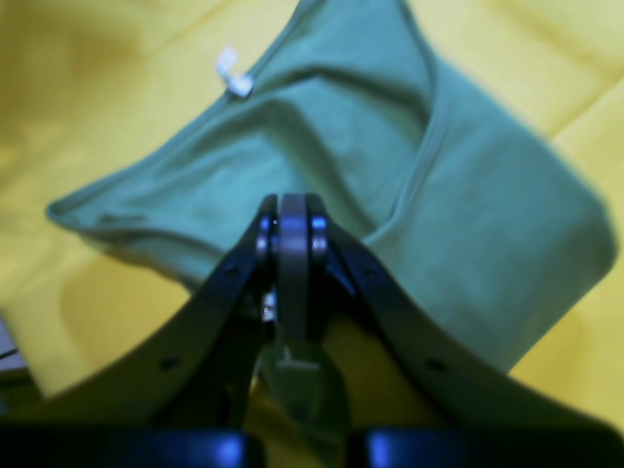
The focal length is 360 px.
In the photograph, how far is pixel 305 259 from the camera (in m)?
0.093

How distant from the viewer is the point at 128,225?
0.198 metres

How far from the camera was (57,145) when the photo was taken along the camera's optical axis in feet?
0.736

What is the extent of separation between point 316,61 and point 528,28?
0.159m

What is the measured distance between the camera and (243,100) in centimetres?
22.9

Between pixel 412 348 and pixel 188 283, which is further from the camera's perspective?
pixel 188 283

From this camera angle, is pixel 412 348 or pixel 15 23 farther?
pixel 15 23

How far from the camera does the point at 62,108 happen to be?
231mm

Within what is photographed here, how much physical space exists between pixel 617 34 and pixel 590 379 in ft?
0.789

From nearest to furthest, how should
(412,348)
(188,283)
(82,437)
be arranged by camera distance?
(82,437)
(412,348)
(188,283)

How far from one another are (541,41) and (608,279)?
0.551 feet

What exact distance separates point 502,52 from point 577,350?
19.8 centimetres

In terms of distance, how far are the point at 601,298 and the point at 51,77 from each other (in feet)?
1.238

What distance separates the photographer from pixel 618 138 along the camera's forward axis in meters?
0.240

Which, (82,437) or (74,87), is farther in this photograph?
(74,87)

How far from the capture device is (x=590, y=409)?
193 millimetres

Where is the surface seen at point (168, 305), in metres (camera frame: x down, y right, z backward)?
(0.041, -0.082, -0.200)

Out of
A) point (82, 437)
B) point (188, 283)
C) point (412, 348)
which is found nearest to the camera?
point (82, 437)

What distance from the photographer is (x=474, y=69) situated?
0.249 meters

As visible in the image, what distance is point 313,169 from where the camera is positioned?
8.63 inches

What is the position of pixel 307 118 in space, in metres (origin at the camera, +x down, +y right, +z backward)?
(-0.071, -0.003, -0.219)

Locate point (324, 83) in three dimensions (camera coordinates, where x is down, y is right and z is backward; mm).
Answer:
(-96, 7, -229)

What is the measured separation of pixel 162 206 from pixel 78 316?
0.257ft
